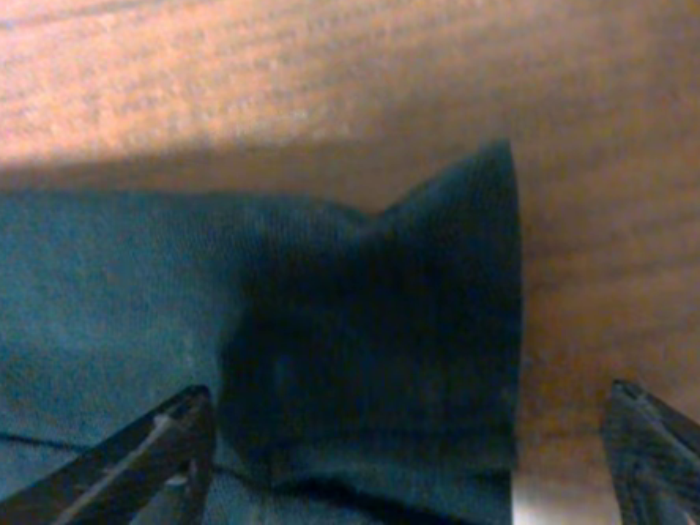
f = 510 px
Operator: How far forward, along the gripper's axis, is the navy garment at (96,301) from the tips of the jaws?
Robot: Approximately 2.4 centimetres
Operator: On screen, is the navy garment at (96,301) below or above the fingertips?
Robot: Above
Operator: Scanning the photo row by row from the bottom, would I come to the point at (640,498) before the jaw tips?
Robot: Yes
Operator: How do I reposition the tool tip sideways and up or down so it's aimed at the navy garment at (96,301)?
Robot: 6.8 centimetres left, 1.2 centimetres up
